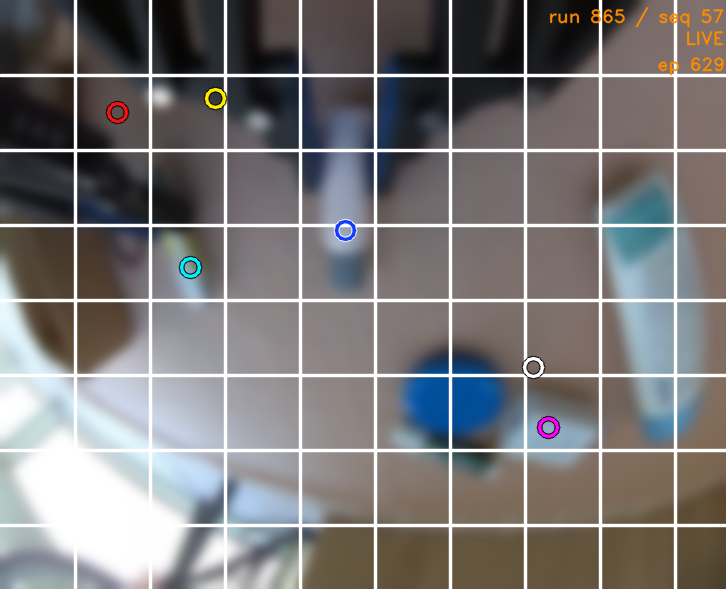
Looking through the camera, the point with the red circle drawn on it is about 5.7 in away.
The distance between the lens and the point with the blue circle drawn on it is 4.7 in.
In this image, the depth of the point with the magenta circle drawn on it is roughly 5.2 in.
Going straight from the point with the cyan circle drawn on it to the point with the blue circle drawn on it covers 3.8 in.
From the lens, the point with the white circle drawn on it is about 5.7 in away.
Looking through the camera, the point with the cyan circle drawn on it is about 6.3 in away.
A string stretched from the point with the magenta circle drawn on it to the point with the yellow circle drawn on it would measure 7.1 in.
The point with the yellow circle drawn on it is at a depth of 2.4 in.
